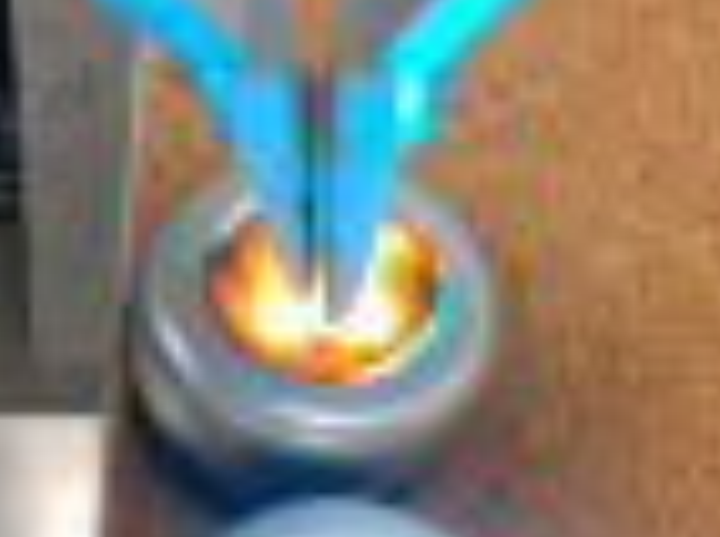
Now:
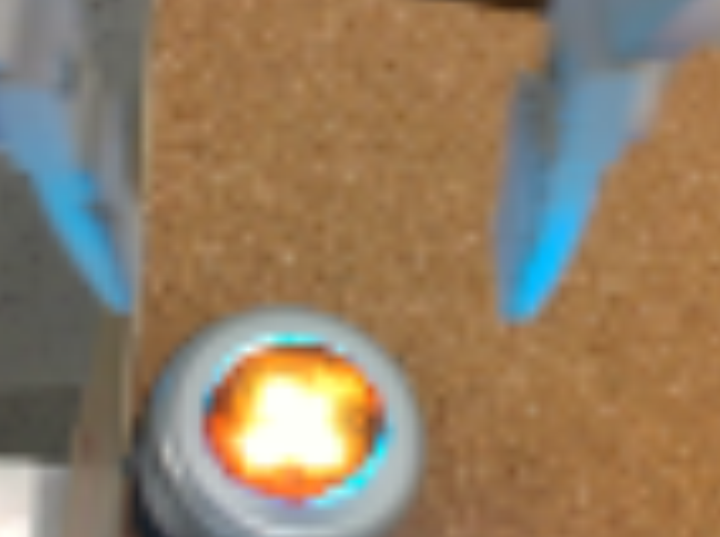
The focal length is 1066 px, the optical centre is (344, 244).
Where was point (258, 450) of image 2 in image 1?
[276, 319]
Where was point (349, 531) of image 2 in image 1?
[399, 419]
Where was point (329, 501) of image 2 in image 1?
[370, 378]
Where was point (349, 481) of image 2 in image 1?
[397, 354]
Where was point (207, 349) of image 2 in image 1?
[210, 196]
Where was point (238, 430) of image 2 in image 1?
[249, 294]
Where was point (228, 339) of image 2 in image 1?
[236, 184]
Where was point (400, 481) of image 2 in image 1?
[466, 356]
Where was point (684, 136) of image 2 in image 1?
out of view
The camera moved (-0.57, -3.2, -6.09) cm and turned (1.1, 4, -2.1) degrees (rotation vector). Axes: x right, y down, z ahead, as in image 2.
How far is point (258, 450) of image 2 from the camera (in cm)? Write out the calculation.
Same point in image 1: (276, 319)
Lens distortion: small
Corrected for the turn = (276, 319) rotated by (-1.1, -4, 2.1) degrees = (198, 336)
Shift in y = 336 − 450 = -114 px
Pixels from centre = 336 − 244 = 92 px
Depth = (focal length × move down − pixels from centre × move ahead) / shift = (1066 × (-3.2) − 92 × (-6.09)) / (-114) = (-3411.2 − (-560.28)) / (-114) = -2850.92 / (-114) = 25.0 cm
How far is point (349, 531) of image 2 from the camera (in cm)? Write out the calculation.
Same point in image 1: (399, 419)
Lens distortion: small
Corrected for the turn = (399, 419) rotated by (-1.1, -4, 2.1) degrees = (318, 440)
Shift in y = 440 − 531 = -91 px
Pixels from centre = 440 − 244 = 196 px
Depth = (focal length × move down − pixels from centre × move ahead) / shift = (1066 × (-3.2) − 196 × (-6.09)) / (-91) = (-3411.2 − (-1193.64)) / (-91) = -2217.56 / (-91) = 24.4 cm
